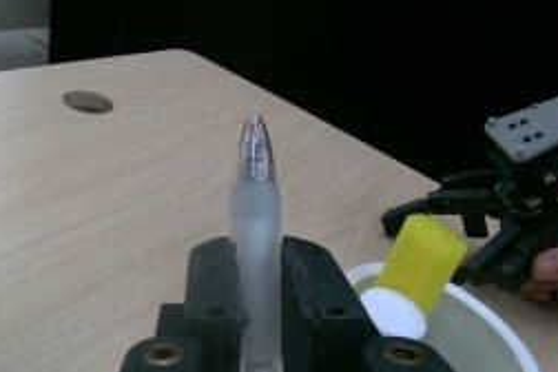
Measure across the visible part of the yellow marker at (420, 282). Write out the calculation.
Real size ≈ 2.3 cm
Endpoints: (385, 261), (440, 295)
Size in pixels = √((440 − 385)² + (295 − 261)²) = 65 px
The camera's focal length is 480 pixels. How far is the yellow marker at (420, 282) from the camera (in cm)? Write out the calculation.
Depth = focal length × real size / size in pixels = 480 × 2.3 / 65 = 17.0 cm
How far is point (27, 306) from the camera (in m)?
0.267
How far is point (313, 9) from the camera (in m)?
0.962
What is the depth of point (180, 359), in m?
0.070
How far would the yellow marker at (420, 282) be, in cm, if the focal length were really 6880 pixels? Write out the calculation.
Depth = focal length × real size / size in pixels = 6880 × 2.3 / 65 = 243.4 cm
